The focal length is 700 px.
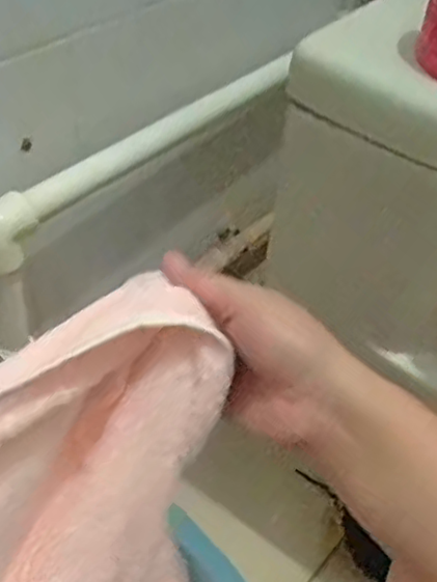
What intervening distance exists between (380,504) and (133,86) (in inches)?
20.52

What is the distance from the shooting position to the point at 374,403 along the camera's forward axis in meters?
0.337

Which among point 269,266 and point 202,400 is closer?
point 202,400

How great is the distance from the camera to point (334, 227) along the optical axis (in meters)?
0.582

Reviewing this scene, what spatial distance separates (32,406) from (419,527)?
0.198 metres

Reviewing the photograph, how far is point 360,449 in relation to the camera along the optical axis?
33.7 cm

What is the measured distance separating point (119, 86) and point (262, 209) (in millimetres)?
210

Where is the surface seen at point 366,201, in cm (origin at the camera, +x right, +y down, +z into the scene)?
(11.5, -6.8, 54.3)

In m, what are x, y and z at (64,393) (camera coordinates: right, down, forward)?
(-0.071, 0.048, 0.324)

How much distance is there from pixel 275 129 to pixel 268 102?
0.021 metres

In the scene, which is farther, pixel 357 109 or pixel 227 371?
pixel 357 109

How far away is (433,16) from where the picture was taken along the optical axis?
0.478 m

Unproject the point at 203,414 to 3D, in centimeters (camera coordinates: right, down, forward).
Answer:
(-0.8, 6.5, 36.2)

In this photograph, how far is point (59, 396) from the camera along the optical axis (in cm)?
32.3

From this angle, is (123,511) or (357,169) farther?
(357,169)

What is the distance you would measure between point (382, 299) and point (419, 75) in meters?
0.183

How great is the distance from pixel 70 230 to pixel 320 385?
442 mm

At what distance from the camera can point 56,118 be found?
628mm

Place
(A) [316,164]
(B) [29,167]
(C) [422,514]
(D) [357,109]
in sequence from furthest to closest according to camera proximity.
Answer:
1. (B) [29,167]
2. (A) [316,164]
3. (D) [357,109]
4. (C) [422,514]

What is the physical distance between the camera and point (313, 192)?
57.2 centimetres

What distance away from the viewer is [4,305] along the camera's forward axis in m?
0.607

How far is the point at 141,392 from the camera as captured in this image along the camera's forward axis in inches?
14.02

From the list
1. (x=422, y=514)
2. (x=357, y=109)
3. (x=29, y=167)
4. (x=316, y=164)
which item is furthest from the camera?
(x=29, y=167)
